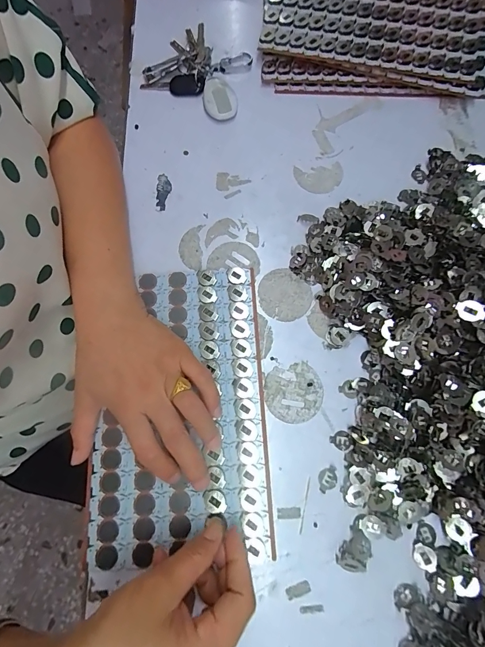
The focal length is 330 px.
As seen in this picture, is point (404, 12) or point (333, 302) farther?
point (404, 12)

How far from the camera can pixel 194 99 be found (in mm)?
381

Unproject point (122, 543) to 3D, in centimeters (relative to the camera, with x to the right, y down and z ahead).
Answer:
(-10.1, 17.9, 29.1)

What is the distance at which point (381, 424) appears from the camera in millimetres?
304

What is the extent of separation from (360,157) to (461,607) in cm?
41.7

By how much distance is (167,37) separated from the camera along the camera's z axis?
444mm

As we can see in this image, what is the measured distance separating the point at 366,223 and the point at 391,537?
0.278 metres

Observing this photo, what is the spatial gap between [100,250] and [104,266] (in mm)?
14

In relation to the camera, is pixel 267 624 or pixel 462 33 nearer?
pixel 267 624

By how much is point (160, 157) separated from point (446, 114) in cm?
34.0

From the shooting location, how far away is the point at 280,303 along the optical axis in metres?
0.335

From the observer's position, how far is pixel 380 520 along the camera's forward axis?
29.9 centimetres

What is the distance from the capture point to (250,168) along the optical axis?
0.364 meters

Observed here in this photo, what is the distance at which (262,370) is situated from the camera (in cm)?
32.4

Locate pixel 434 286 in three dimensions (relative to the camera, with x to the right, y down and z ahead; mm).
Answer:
(168, -35, 299)

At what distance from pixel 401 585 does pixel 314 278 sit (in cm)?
26.3

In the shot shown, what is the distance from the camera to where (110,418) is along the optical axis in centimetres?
30.9

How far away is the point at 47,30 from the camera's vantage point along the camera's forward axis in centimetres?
22.7

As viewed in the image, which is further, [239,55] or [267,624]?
[239,55]

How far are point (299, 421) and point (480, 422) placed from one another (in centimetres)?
14.3

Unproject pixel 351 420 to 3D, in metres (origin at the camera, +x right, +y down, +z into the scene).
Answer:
(0.098, 0.085, 0.316)
